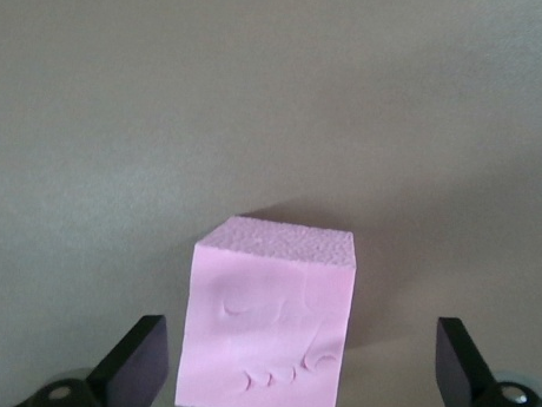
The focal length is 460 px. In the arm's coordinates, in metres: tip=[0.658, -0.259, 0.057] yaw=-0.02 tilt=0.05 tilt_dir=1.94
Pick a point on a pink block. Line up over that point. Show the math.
Pink block: at (269, 336)
Where the gripper would land: (302, 338)
Offset right in the image ~ -0.012 m
Offset up in the image ~ 0.001 m
Image right, in the arm's axes = (cos(yaw), sin(yaw)) = (cos(-0.02), sin(-0.02)) = (1.000, -0.020)
Image up, in the arm's axes = (-sin(yaw), cos(yaw)) = (0.020, 1.000)
Move = offset right * image right + offset up * image up = -0.012 * (1.000, -0.020) + 0.001 * (0.020, 1.000) = (-0.012, 0.001) m
New position = tip + move = (0.658, -0.259) + (-0.012, 0.001) = (0.646, -0.258) m
Length of the move = sqrt((-0.012)**2 + 0.001**2) = 0.012 m
Lined up before the move (within 0.02 m)? 0.012 < 0.02, so yes
